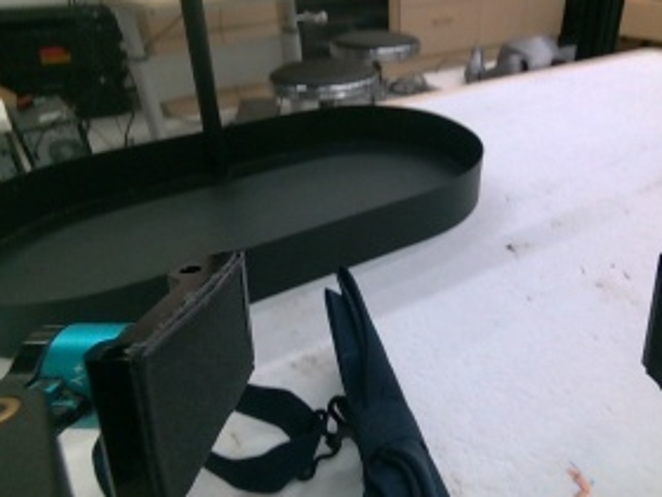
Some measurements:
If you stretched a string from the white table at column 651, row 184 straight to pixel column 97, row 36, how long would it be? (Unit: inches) about 101.0 inches
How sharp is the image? The image is rather soft and low in resolution, with a blurry background.
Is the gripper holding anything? No, nothing appears to be held between the gripper's fingers.
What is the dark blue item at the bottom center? It looks like a dark blue fabric bow tie with a strap.
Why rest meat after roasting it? Resting lets the juices settle, so less runs out when the meat is cut.
